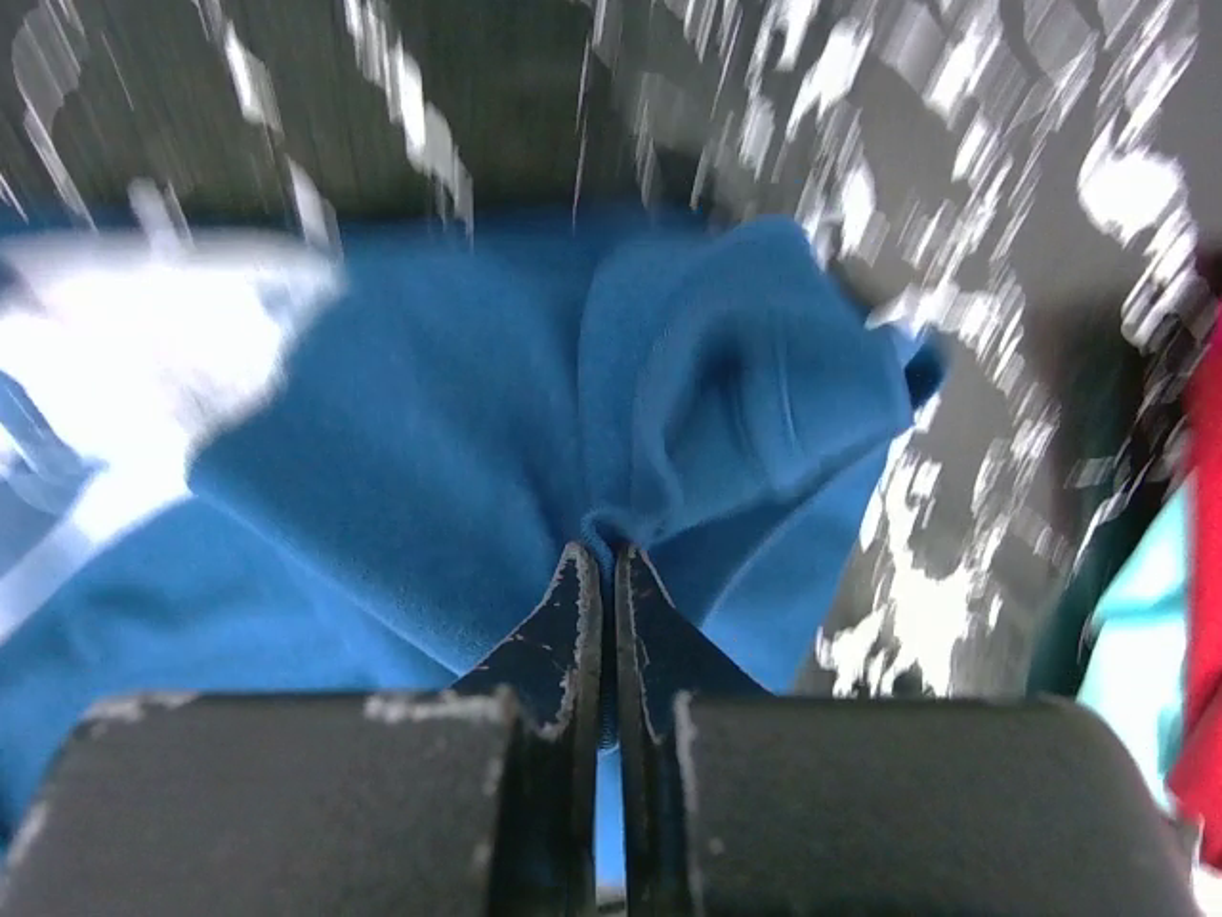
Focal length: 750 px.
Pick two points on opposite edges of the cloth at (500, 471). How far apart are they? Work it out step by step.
True size ≈ 26.2 cm
Edge pixels: (119, 541), (932, 392)
Size in pixels = √((932 − 119)² + (541 − 392)²) = 827 px
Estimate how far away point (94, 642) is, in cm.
24.6
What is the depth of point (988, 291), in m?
0.230
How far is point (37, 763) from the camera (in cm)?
26.3
